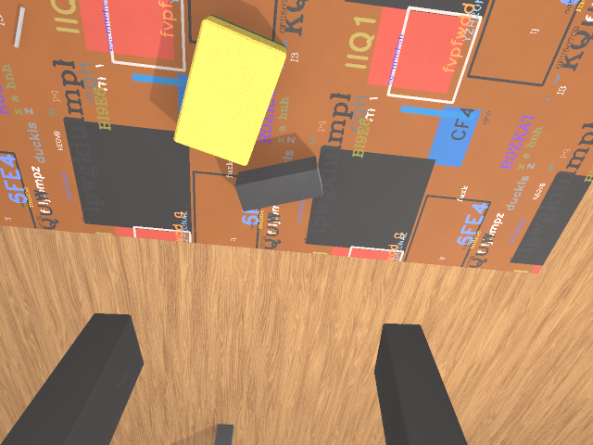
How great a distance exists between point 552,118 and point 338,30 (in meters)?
0.233

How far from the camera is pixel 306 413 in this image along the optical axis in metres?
1.854

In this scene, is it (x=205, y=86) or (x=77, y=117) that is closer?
(x=205, y=86)

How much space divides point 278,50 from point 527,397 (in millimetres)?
2034

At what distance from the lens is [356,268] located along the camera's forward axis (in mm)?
1378

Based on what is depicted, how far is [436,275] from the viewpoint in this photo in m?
1.399

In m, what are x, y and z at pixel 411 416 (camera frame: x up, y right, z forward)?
(-0.036, 0.021, 0.074)

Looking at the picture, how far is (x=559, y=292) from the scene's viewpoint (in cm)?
144.7

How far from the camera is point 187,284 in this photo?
1.413 metres

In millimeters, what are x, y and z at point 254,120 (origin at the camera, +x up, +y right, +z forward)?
(93, -38, 362)

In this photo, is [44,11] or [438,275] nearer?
[44,11]

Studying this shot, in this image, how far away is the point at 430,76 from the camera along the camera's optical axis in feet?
1.233

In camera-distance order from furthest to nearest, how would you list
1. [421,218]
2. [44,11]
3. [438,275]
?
[438,275], [421,218], [44,11]

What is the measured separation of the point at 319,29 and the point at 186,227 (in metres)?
0.258

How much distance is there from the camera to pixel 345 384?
1737mm

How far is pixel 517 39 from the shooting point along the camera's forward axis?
0.359 meters

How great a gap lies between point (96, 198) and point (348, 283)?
1.080 meters
